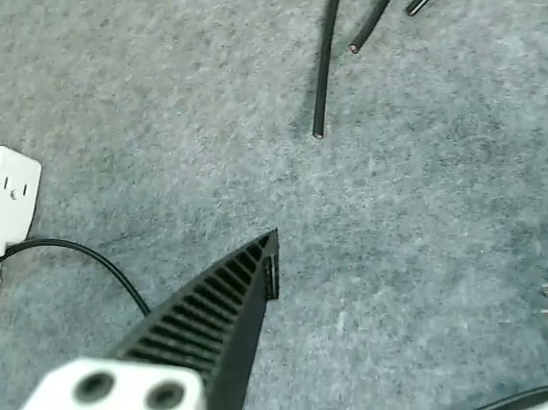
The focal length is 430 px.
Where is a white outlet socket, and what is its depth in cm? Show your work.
Pixel: (16, 174)
Endpoints: (16, 152), (16, 242)
Apparent size = 242 - 152 = 90 px
Real size: about 4.8 cm
Depth = focal length * real size / apparent size = 430 * 4.8 / 90 = 22.9 cm
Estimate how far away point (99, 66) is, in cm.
25.8
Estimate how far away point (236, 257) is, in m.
0.121
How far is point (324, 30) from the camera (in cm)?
22.2
